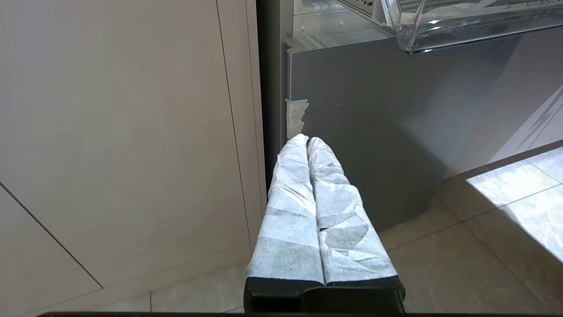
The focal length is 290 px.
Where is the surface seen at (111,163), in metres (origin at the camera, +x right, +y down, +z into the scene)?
(-0.347, 0.010, 0.593)

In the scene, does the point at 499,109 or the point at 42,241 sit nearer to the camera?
the point at 42,241

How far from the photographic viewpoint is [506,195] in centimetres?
130.9

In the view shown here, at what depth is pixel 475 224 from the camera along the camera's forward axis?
3.880 feet

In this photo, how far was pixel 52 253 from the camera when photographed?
2.245 feet

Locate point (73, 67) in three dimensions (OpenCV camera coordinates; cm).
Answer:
(-32.8, -14.2, 45.9)

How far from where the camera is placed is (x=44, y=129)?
19.70 inches

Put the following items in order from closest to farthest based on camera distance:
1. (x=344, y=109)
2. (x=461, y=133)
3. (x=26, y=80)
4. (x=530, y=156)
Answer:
(x=26, y=80) → (x=344, y=109) → (x=461, y=133) → (x=530, y=156)

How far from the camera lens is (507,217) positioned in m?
1.210

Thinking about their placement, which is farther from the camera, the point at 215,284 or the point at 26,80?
the point at 215,284

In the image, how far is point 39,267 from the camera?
696 millimetres

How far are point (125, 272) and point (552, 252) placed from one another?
148.5 centimetres

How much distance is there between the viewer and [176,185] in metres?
0.701

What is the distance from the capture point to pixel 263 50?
1.934 feet

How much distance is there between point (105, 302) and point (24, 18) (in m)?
0.832

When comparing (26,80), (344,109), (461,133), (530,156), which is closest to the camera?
(26,80)

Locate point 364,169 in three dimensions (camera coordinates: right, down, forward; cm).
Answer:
(22.7, 3.1, 80.7)

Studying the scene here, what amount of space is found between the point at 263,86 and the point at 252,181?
27.2 centimetres

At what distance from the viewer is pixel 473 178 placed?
1394 millimetres

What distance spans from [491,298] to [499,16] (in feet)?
3.052

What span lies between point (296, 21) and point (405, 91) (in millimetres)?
301

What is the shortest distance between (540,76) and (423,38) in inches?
39.12
